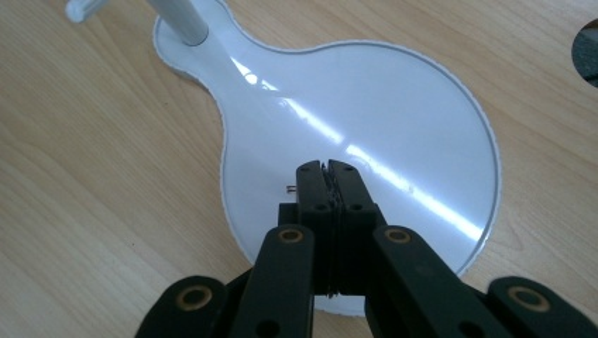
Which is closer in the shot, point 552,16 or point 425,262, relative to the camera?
point 425,262

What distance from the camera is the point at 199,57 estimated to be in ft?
0.678

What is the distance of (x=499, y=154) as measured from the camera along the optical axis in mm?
192

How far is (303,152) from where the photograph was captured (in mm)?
195

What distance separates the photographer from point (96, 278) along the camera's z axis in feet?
0.700

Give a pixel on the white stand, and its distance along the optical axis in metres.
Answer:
(367, 120), 0.193 metres

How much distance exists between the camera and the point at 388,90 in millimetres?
193

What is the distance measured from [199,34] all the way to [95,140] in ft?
0.360

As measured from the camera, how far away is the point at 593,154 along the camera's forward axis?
0.612ft

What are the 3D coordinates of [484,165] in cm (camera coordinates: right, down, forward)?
(11.1, -0.2, 18.2)

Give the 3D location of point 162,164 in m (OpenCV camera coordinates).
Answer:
(-0.095, -0.003, 0.215)

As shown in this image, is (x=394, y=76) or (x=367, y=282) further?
(x=394, y=76)

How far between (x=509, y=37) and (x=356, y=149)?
126mm

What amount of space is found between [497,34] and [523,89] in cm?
4.0

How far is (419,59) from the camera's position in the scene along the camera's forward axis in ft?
0.630

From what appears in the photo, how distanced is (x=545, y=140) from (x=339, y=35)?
14.8cm

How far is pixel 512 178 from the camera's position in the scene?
0.190 m

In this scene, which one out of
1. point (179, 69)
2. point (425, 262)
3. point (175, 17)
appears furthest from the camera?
point (179, 69)
